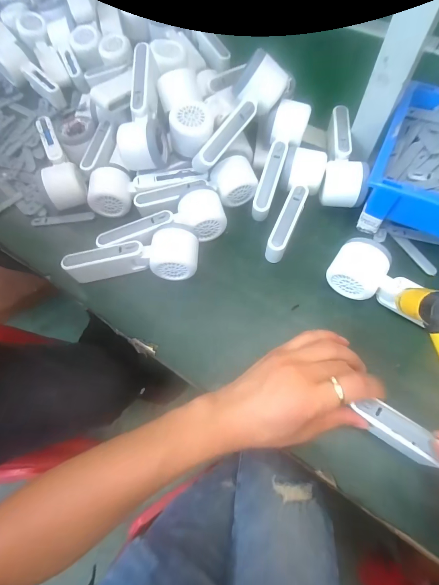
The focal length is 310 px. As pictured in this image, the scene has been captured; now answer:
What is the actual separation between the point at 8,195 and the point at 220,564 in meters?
0.604

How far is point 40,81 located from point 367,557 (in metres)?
1.394

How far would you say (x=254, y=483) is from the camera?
421mm

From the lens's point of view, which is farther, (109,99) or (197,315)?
(109,99)

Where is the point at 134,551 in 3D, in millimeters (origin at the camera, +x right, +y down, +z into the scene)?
(-111, 339, 405)

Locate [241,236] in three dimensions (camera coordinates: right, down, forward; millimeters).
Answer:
(30, -78, 428)

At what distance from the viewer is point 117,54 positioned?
0.552 meters

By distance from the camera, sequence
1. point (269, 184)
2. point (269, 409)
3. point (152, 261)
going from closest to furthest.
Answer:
point (269, 409), point (152, 261), point (269, 184)

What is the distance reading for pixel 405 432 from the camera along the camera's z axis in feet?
0.940

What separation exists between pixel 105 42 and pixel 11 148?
249mm

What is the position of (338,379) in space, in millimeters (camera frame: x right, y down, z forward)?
(98, 72, 255)

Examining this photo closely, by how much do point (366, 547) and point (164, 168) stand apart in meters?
1.156

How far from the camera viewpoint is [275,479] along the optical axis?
40.9cm

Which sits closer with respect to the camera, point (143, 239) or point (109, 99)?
point (143, 239)

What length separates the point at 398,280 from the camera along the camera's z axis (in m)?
0.346

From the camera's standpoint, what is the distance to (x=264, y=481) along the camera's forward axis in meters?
0.417

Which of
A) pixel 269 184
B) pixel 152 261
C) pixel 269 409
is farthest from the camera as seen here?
pixel 269 184

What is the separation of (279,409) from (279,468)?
0.212 metres

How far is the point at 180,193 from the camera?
1.356ft

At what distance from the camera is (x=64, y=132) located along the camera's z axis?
465 millimetres

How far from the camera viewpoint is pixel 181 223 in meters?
0.391

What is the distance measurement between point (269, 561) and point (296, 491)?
8.3cm
